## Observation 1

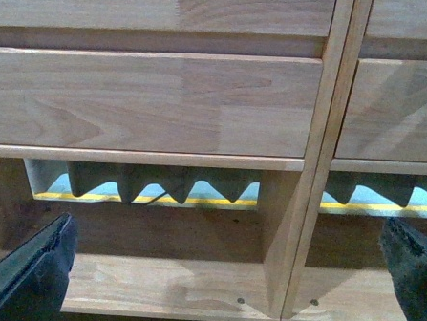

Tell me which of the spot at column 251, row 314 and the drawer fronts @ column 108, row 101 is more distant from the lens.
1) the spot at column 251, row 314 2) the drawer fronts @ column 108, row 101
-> 1) the spot at column 251, row 314
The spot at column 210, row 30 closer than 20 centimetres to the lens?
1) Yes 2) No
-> 2) No
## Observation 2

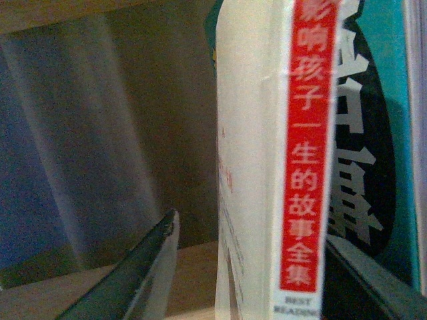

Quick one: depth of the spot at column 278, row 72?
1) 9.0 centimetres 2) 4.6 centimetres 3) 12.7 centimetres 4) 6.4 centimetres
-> 4) 6.4 centimetres
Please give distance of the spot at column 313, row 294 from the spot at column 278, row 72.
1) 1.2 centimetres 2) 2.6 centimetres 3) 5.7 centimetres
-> 3) 5.7 centimetres
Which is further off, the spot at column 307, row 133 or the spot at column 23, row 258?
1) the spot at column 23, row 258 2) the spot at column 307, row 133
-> 1) the spot at column 23, row 258
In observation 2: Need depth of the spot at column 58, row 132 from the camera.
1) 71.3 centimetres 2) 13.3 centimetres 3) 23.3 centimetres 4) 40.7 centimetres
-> 4) 40.7 centimetres
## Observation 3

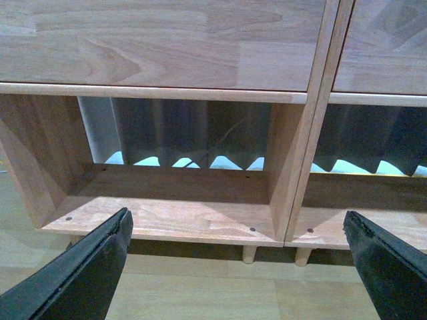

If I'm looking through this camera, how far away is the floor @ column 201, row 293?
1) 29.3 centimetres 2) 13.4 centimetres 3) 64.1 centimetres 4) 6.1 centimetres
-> 3) 64.1 centimetres
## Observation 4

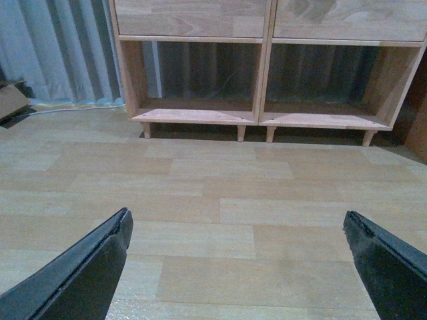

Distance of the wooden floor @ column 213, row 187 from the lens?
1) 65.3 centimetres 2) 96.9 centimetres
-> 2) 96.9 centimetres
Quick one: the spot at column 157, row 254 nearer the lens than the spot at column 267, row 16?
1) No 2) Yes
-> 2) Yes
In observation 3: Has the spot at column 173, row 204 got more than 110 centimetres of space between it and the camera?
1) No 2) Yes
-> 1) No
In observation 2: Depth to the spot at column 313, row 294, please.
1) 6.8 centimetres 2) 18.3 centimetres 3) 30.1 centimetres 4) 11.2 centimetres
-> 1) 6.8 centimetres
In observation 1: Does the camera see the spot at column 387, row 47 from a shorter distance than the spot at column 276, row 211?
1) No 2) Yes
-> 2) Yes
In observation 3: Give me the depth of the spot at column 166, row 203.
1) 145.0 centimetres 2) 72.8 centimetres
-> 2) 72.8 centimetres
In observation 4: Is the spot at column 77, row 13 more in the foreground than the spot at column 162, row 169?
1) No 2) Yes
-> 1) No
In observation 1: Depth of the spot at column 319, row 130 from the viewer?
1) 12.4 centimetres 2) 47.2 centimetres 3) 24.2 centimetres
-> 2) 47.2 centimetres
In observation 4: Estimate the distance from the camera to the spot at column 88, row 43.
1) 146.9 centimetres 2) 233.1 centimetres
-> 1) 146.9 centimetres
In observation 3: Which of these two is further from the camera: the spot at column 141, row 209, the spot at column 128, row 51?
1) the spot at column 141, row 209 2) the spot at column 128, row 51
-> 1) the spot at column 141, row 209
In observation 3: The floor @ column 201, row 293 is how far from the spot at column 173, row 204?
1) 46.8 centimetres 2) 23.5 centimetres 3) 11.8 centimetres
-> 2) 23.5 centimetres
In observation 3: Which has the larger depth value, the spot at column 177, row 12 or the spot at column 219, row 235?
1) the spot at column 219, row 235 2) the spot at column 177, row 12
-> 1) the spot at column 219, row 235
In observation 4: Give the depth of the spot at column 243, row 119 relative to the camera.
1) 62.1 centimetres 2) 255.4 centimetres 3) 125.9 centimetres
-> 3) 125.9 centimetres
